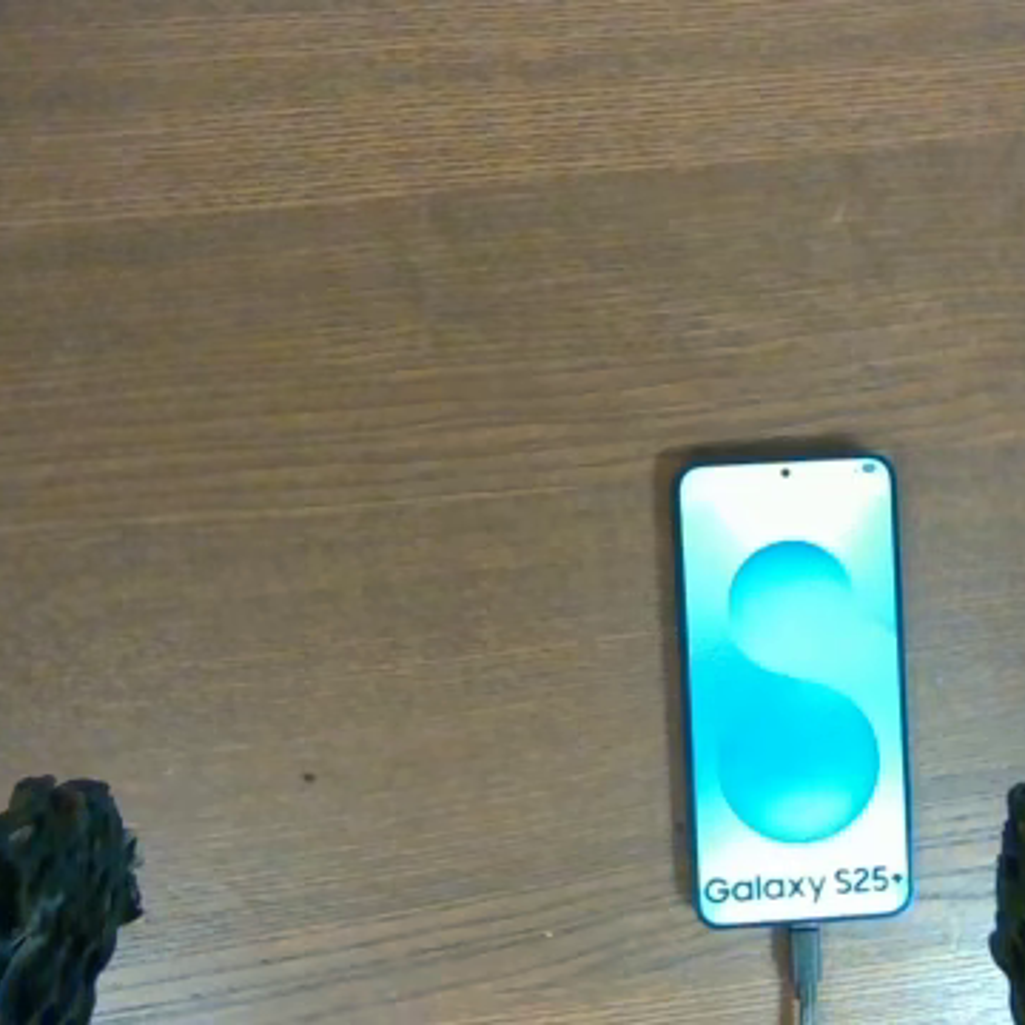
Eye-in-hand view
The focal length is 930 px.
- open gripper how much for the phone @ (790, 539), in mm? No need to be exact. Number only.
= 74
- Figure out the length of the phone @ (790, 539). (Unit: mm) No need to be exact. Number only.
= 156
